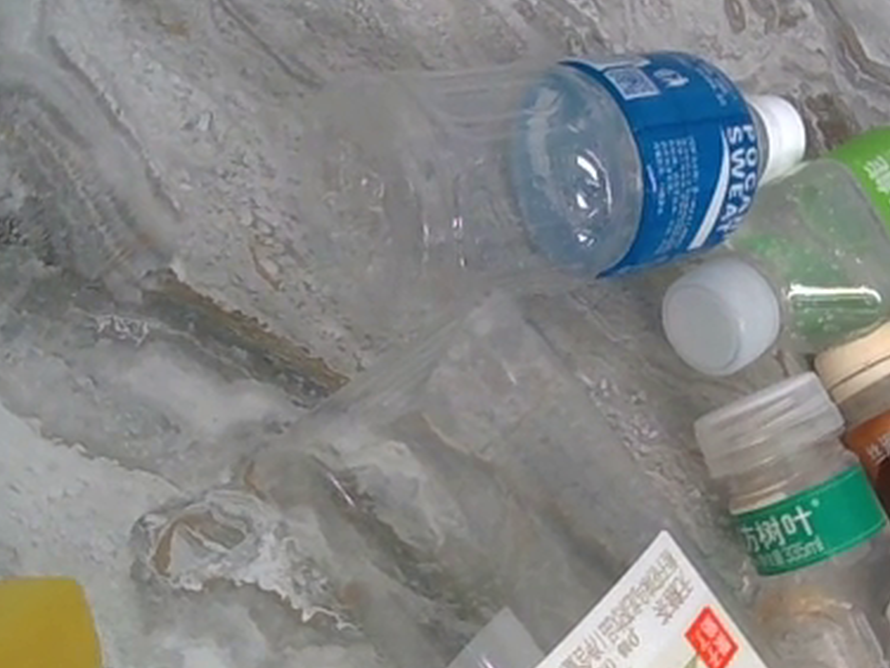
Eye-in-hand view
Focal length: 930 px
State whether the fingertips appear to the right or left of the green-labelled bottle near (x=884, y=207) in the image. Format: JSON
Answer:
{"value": "left"}
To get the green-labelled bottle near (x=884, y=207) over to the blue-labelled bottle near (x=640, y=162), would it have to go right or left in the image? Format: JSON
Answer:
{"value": "left"}
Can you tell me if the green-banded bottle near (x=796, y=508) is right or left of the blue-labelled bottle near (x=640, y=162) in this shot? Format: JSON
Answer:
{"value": "right"}
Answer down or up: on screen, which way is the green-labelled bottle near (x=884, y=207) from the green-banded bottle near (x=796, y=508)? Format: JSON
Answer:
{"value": "up"}
